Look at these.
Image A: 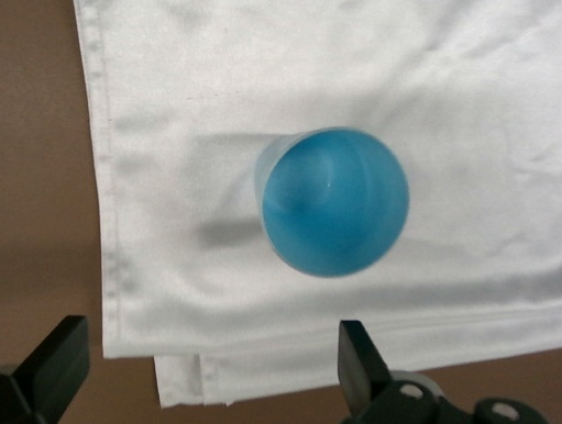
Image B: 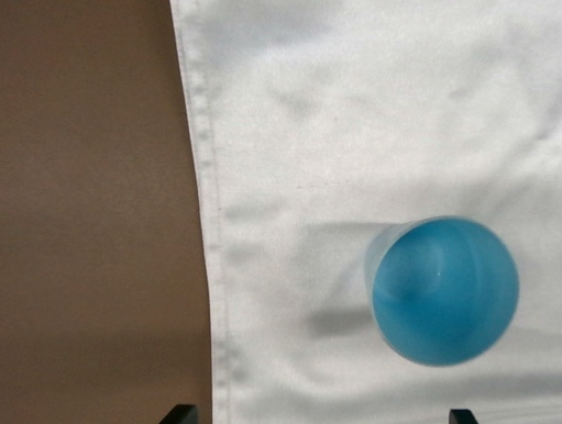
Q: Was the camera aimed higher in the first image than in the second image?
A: No.
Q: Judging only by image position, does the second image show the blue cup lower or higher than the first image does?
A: Lower.
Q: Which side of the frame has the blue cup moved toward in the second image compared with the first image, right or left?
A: Right.
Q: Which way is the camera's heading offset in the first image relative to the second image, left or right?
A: Right.
